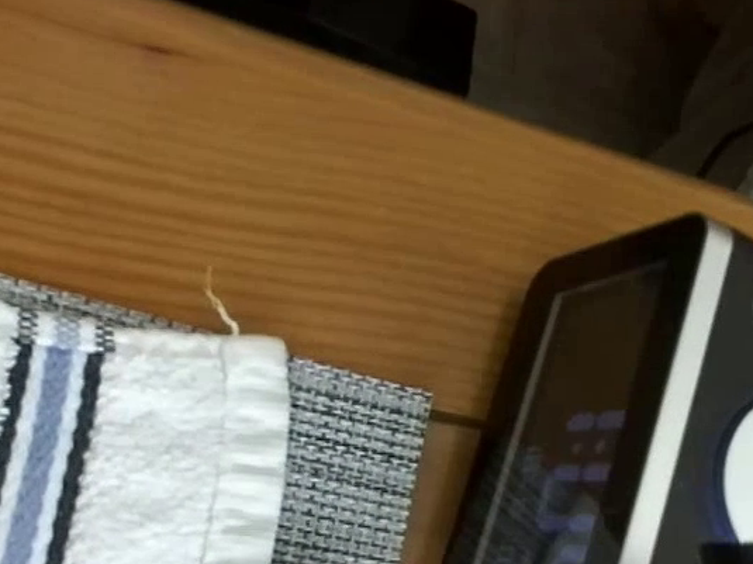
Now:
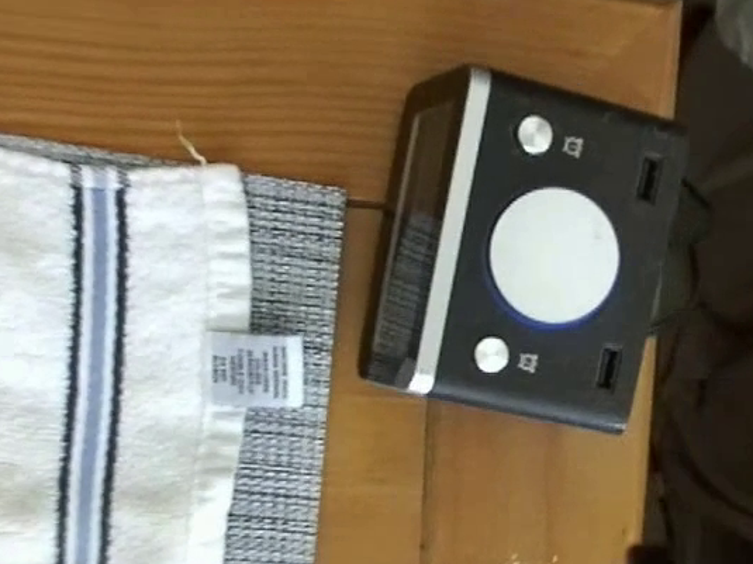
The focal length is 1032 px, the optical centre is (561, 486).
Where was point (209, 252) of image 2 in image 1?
[221, 462]
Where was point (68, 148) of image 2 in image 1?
[19, 285]
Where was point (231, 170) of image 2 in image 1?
[274, 347]
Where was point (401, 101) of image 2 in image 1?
[519, 288]
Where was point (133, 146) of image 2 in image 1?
[125, 298]
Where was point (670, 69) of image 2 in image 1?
out of view
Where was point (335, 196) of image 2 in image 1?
[417, 401]
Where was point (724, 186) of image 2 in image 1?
hidden
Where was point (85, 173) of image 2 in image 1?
[42, 324]
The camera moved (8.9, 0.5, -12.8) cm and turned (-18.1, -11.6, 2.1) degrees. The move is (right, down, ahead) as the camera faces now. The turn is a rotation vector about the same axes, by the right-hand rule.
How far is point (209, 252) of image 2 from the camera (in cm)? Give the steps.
Same point in image 1: (221, 462)
Lens distortion: small
With the camera's turn undone = (221, 462) rotated by (18.1, 11.6, -2.1) degrees = (423, 139)
Disparity in x = 423 - 209 = 214 px
Pixels from centre = 423 - 561 = -138 px
Depth = (focal length * move right - pixels from centre * move ahead) / disparity = (1032 * 8.9 - (-138) * (-12.8)) / 214 = (9184.8 - 1766.4) / 214 = 7418.4 / 214 = 34.7 cm
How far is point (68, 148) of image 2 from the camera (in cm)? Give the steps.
Same point in image 1: (19, 285)
Lens distortion: small
With the camera's turn undone = (19, 285) rotated by (18.1, 11.6, -2.1) degrees = (207, -36)
Disparity in y = -36 - 148 = -184 px
Pixels from centre = -36 - 486 = -522 px
Depth = (focal length * move down - pixels from centre * move ahead) / disparity = (1032 * 0.5 - (-522) * (-12.8)) / (-184) = (516 - 6681.6) / (-184) = -6165.6 / (-184) = 33.5 cm
